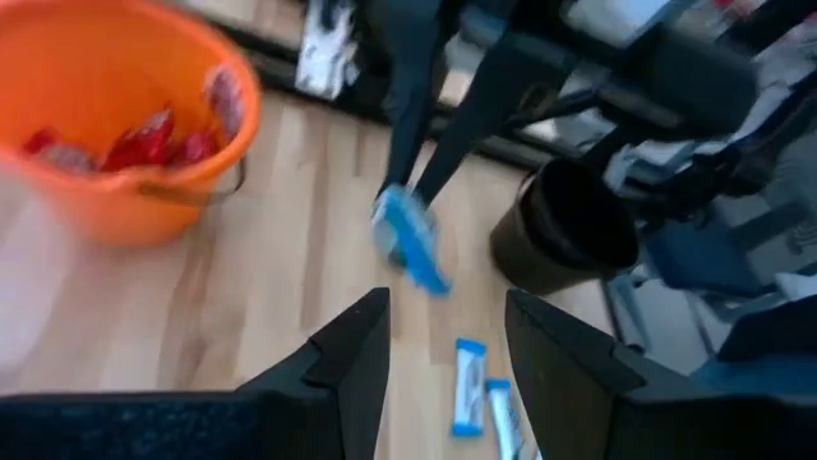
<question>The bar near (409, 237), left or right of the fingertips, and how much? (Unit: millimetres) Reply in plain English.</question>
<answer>11 millimeters to the left.</answer>
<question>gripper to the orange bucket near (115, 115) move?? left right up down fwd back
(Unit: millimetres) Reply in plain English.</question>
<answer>Looks like 262 millimeters to the left, 31 millimeters up and 262 millimeters forward.</answer>
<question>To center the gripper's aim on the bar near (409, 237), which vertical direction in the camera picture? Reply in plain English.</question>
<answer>Up, toward the bar near (409, 237).</answer>
